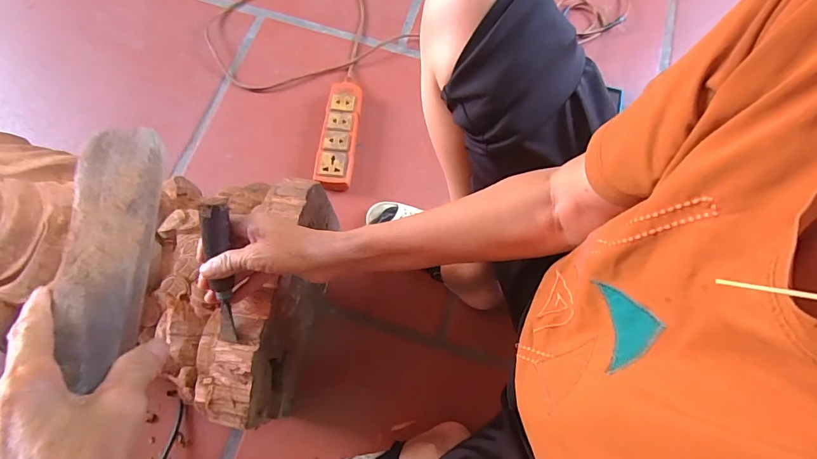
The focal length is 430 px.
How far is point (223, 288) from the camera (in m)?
0.405
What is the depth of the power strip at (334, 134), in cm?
75.4
